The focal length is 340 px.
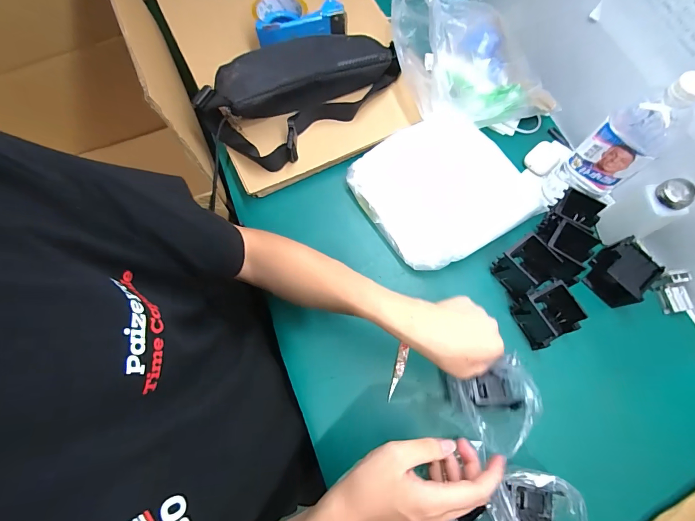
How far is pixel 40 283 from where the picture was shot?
21.1 cm

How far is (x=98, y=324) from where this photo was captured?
23.5 cm

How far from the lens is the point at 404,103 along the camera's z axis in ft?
2.116

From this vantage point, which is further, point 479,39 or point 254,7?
point 254,7

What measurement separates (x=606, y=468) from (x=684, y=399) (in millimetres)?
153

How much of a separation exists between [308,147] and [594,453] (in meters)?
0.617

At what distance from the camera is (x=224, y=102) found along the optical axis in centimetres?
50.8

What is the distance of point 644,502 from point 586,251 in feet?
1.090

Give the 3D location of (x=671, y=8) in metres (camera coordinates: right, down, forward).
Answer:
(0.390, -0.303, 0.423)

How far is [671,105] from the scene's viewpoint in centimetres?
39.2

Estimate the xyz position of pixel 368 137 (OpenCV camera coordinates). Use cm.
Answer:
(3.6, -20.7, 58.3)

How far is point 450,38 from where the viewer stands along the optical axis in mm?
549

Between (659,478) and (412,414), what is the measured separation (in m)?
0.326

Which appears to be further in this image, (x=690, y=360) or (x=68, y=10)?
(x=68, y=10)

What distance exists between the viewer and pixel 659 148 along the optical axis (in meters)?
0.452

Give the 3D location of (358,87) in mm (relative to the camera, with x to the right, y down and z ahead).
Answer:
(19, -297, 599)

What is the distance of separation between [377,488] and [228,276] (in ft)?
0.887

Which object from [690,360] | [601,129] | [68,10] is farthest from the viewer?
[68,10]

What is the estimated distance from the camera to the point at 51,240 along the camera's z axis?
23.2 cm

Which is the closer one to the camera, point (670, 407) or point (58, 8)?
point (670, 407)

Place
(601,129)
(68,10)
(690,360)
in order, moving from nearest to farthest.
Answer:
1. (601,129)
2. (690,360)
3. (68,10)

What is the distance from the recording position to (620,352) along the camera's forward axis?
50.6 centimetres

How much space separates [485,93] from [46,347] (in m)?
0.652
